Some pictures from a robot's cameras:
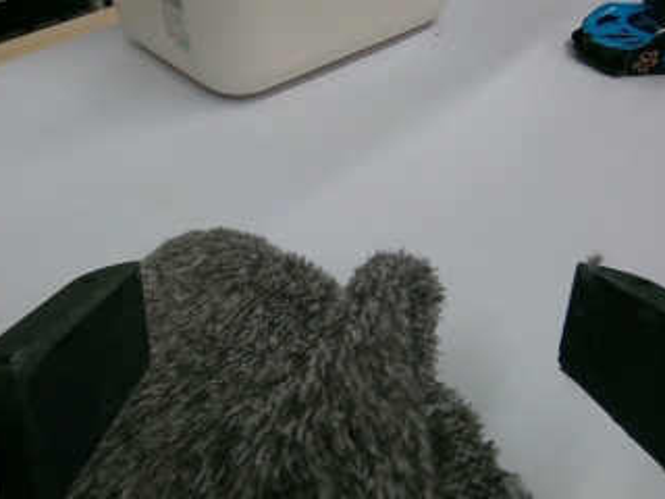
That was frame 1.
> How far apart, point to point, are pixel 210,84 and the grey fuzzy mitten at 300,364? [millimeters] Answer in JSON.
{"estimate_mm": 250}
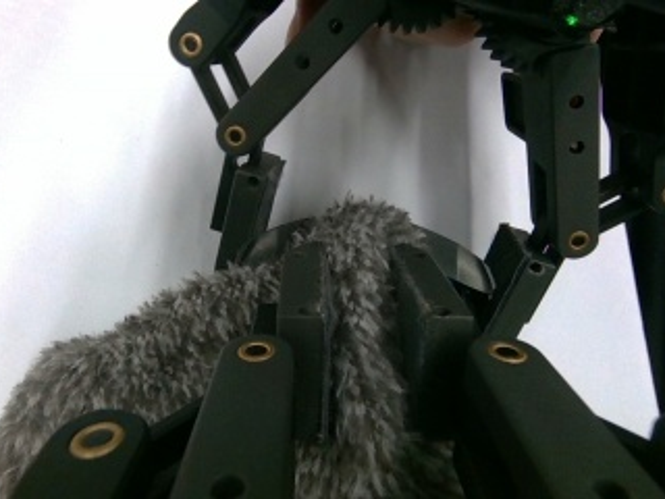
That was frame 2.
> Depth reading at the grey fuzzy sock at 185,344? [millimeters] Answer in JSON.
{"estimate_mm": 86}
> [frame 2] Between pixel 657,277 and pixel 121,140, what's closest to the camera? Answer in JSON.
{"estimate": "pixel 121,140"}
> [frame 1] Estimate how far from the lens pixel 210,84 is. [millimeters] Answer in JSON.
{"estimate_mm": 300}
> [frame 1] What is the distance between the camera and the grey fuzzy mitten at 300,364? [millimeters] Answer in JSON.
{"estimate_mm": 106}
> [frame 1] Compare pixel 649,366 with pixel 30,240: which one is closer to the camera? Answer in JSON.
{"estimate": "pixel 649,366"}
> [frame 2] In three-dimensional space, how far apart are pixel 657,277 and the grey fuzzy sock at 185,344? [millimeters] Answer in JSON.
{"estimate_mm": 262}
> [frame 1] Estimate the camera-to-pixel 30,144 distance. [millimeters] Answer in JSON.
{"estimate_mm": 267}
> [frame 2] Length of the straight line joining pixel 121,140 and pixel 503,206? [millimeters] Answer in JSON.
{"estimate_mm": 139}
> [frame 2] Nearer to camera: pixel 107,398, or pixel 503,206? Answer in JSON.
{"estimate": "pixel 107,398"}
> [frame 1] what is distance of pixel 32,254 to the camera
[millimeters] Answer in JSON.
{"estimate_mm": 207}
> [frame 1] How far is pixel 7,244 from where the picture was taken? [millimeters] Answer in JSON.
{"estimate_mm": 211}
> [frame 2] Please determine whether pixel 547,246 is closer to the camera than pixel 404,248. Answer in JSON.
{"estimate": false}
